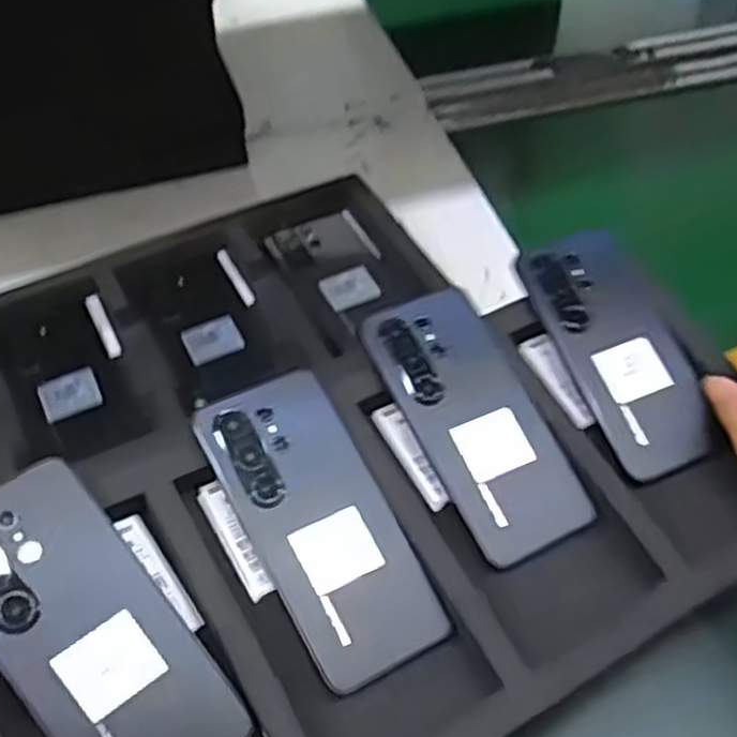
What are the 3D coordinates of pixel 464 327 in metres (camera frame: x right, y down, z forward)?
(0.060, -0.025, 0.524)

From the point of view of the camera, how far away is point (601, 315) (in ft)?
1.781

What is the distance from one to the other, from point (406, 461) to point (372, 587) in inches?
3.65

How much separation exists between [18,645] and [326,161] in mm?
600

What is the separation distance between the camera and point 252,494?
1.427ft

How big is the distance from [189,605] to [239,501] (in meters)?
0.060

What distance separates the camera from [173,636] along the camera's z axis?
15.53 inches

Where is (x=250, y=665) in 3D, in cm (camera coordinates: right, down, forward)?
(-5.8, 14.6, 39.5)

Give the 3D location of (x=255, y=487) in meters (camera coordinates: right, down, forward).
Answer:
(-0.060, 0.064, 0.437)

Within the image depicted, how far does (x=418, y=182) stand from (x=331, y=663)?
53.2 cm

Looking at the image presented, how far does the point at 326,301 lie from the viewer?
0.688m

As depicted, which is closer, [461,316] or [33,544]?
[33,544]

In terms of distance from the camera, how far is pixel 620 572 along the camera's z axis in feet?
1.508

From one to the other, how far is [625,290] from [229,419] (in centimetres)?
27.6

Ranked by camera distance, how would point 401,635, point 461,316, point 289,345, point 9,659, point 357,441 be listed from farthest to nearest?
point 289,345 > point 461,316 > point 357,441 > point 401,635 > point 9,659

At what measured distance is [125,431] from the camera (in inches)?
23.47

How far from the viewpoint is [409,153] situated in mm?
852

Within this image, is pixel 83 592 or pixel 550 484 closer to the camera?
pixel 83 592

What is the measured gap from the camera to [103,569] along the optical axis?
40.0 centimetres

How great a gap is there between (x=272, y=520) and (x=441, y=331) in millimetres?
163

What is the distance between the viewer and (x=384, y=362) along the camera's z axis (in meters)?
0.498

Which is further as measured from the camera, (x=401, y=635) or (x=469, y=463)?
(x=469, y=463)

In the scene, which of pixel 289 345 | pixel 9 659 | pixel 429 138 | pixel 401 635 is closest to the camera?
pixel 9 659
